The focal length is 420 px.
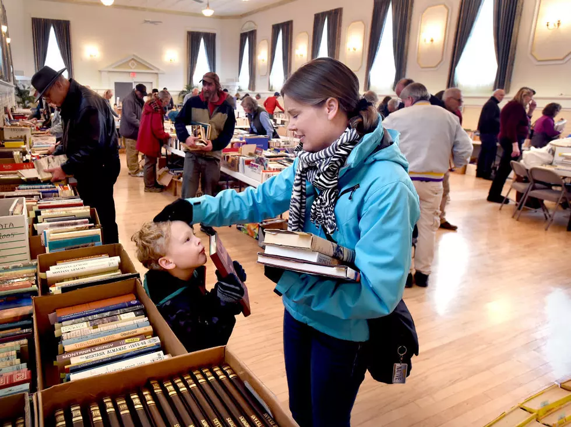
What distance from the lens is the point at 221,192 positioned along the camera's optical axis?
1613mm

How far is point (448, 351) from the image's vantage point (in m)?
2.85

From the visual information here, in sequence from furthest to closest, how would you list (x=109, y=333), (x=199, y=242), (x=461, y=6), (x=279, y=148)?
(x=461, y=6) → (x=279, y=148) → (x=199, y=242) → (x=109, y=333)

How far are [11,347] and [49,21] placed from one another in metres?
20.1

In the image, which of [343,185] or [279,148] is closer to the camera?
[343,185]

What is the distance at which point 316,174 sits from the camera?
50.1 inches

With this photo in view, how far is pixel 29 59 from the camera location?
1703cm

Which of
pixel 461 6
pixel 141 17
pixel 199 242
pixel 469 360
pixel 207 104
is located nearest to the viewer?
pixel 199 242

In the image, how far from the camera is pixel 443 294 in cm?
371

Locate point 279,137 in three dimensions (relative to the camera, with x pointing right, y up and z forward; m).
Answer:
(-0.11, 1.32, 7.22)

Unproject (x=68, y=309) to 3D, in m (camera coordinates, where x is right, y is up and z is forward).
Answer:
(-0.73, -0.32, 1.39)

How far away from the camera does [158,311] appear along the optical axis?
4.26 feet

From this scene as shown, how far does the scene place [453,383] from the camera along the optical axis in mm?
2523

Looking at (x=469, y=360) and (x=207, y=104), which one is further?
(x=207, y=104)

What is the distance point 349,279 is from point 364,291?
0.06 metres

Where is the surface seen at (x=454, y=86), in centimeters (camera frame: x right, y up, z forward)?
(445, 335, 1097)

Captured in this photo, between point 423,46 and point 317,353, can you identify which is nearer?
point 317,353

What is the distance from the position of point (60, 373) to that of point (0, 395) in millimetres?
160

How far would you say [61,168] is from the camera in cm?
314

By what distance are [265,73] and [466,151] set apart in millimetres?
16571

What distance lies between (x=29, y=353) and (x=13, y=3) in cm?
1848

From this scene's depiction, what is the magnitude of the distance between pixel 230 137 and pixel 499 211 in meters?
4.48

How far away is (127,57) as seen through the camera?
19.0m
